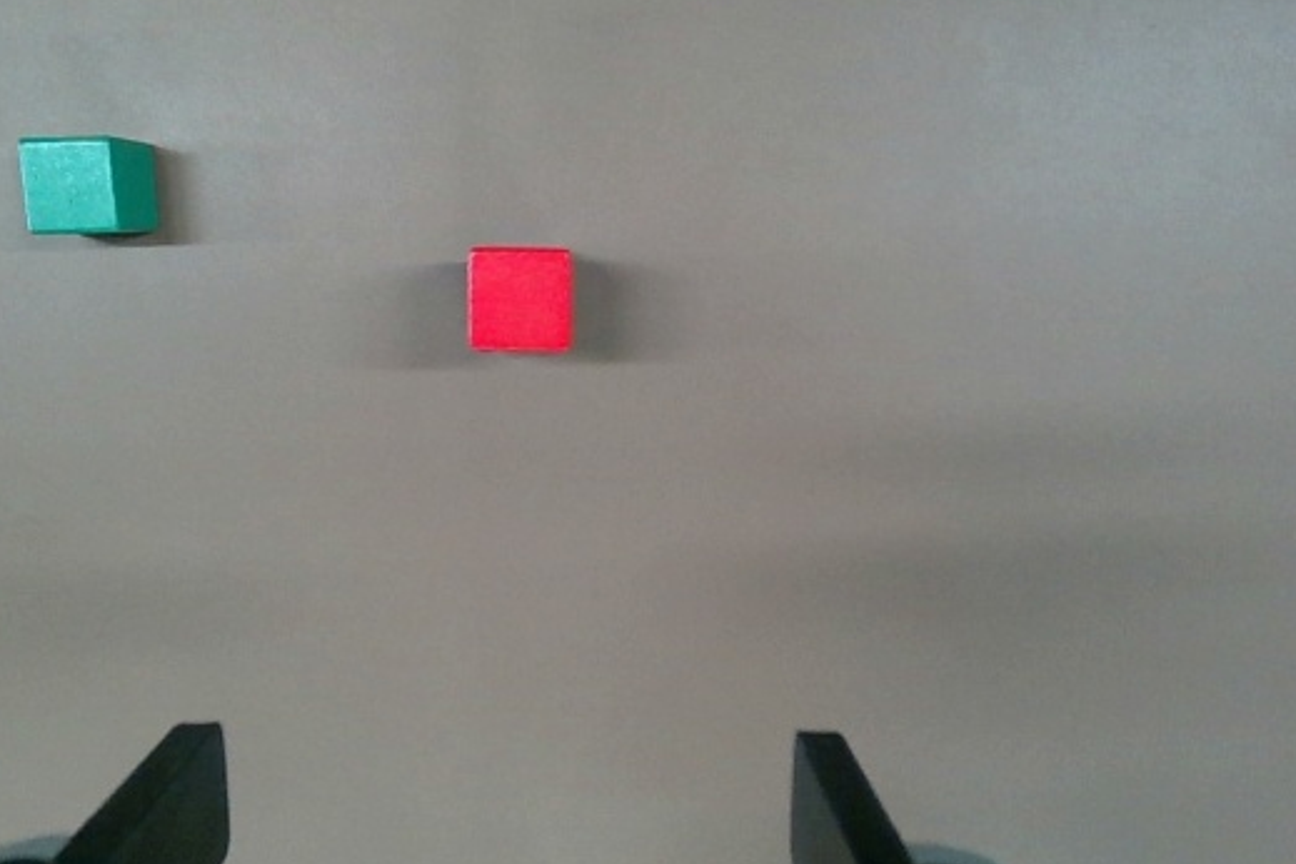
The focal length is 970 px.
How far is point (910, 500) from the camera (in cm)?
58.4
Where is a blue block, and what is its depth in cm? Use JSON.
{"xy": [86, 186], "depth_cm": 50.5}
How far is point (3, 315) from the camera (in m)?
0.568
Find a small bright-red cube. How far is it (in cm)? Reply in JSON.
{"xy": [518, 285], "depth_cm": 50.6}
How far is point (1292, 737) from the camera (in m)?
0.610
